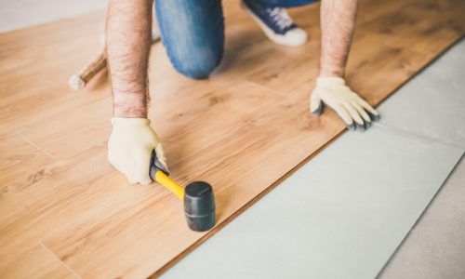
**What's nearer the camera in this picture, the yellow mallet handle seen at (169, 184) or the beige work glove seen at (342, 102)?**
the yellow mallet handle

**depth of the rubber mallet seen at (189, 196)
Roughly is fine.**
116 cm

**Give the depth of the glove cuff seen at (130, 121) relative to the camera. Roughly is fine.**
137 cm

